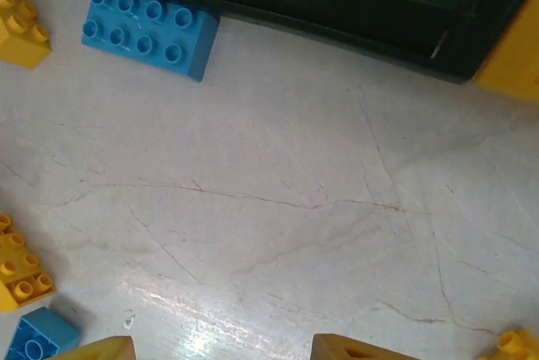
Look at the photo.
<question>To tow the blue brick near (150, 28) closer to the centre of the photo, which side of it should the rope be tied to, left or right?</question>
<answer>right</answer>
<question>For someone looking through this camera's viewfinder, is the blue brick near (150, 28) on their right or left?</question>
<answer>left</answer>
